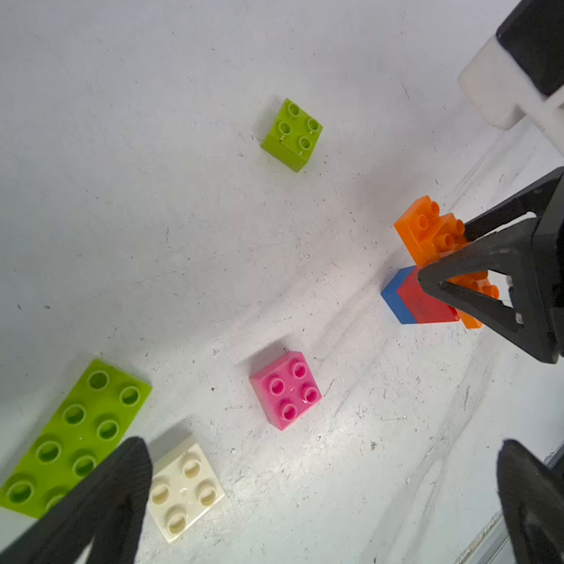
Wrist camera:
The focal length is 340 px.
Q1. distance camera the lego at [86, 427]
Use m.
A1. 0.159 metres

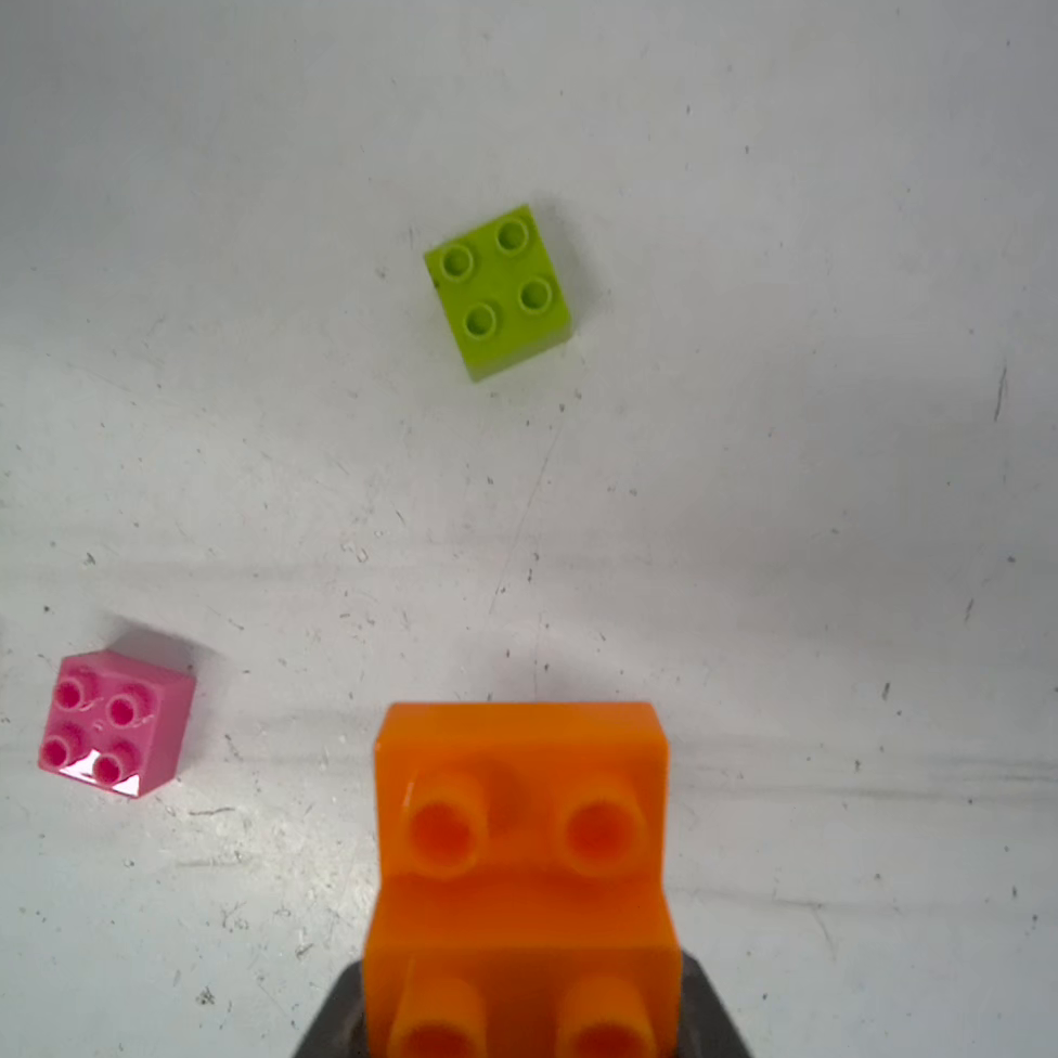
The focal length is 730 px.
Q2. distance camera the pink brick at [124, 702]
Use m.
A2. 0.207 metres

